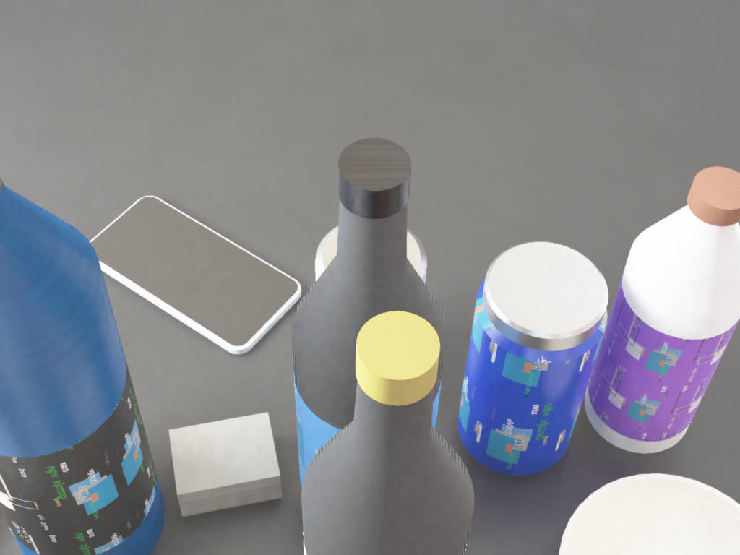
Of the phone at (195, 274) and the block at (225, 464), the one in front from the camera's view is the block.
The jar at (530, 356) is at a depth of 0.60 m.
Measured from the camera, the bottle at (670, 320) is 0.61 m away.
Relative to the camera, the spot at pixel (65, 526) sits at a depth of 0.59 m.
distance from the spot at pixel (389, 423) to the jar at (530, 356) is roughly 0.20 m
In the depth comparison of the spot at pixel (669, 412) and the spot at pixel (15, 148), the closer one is the spot at pixel (669, 412).
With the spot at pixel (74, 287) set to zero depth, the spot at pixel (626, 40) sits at 0.49 m.
